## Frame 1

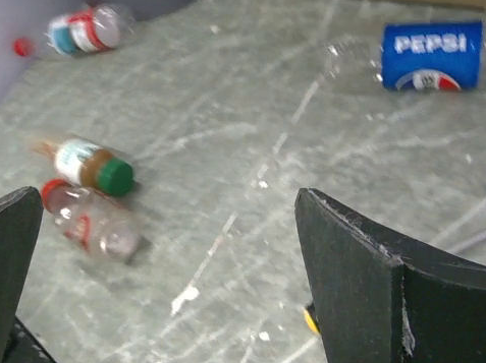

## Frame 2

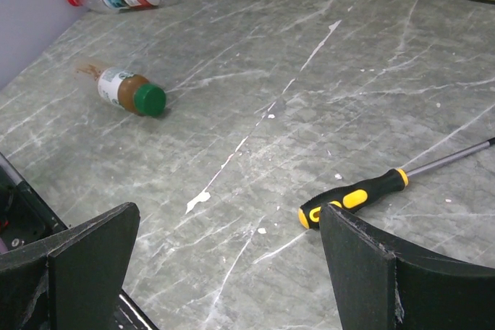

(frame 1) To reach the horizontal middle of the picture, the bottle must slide right.
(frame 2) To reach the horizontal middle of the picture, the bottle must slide right.
